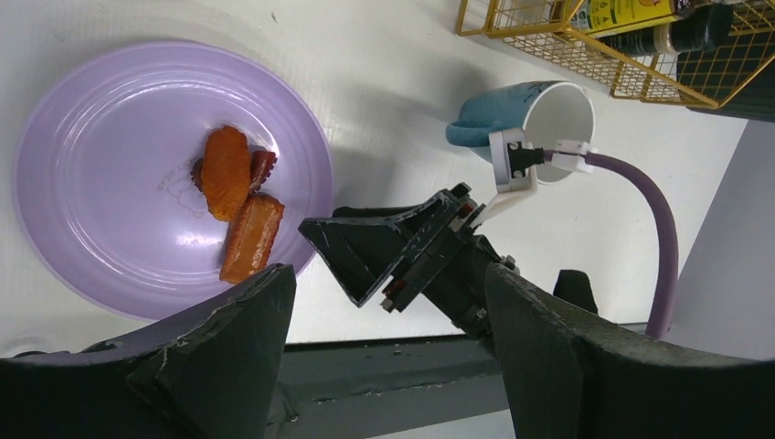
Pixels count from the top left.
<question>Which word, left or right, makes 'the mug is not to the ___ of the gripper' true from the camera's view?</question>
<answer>left</answer>
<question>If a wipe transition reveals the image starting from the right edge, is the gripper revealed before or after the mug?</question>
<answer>after</answer>
